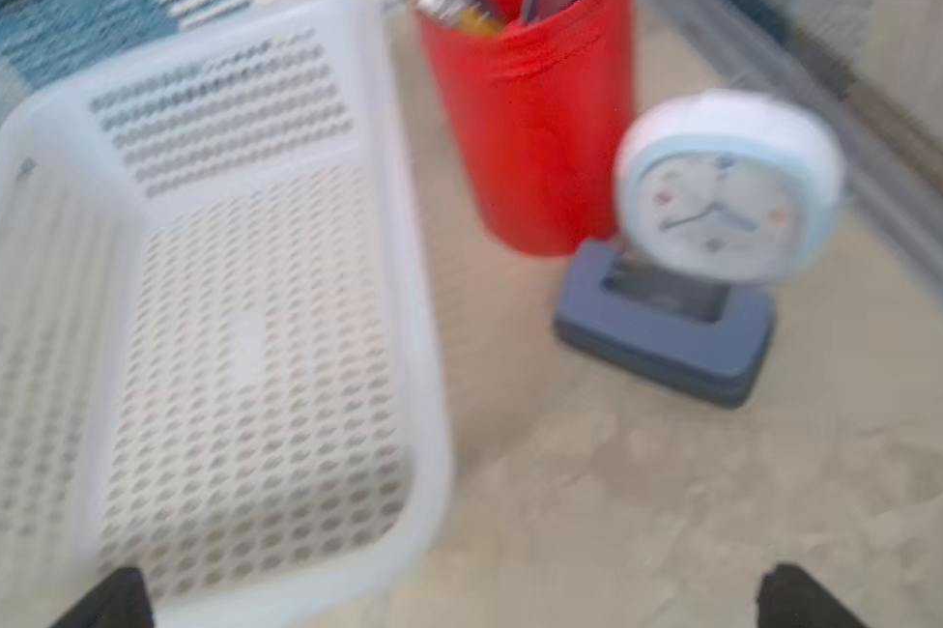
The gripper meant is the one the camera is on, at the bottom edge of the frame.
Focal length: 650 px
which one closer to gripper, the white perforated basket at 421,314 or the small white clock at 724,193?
The white perforated basket.
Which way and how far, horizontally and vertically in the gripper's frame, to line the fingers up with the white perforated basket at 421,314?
0.017 m to the left and 0.060 m down.
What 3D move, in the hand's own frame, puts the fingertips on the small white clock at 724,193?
0.130 m to the right, 0.035 m down and 0.238 m forward.
